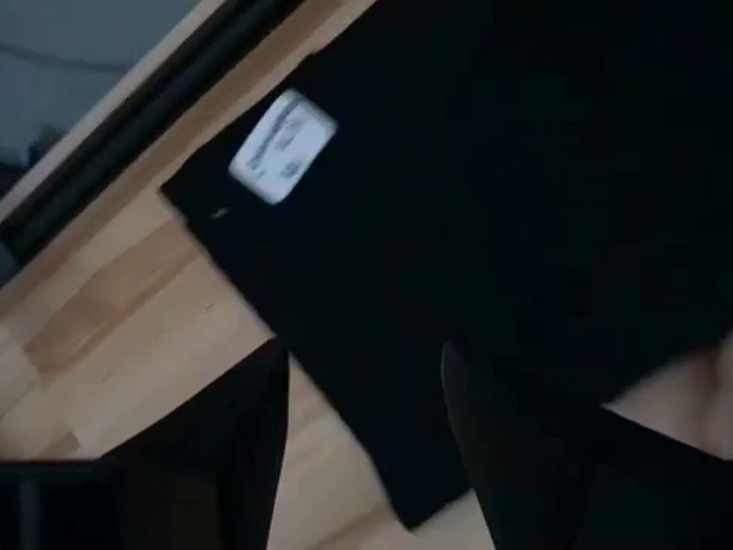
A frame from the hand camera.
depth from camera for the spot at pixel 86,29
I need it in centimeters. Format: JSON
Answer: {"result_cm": 113.0}
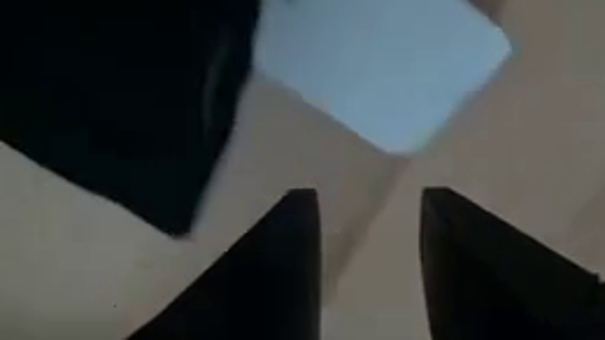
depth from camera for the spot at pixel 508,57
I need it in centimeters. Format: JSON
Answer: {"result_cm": 16.2}
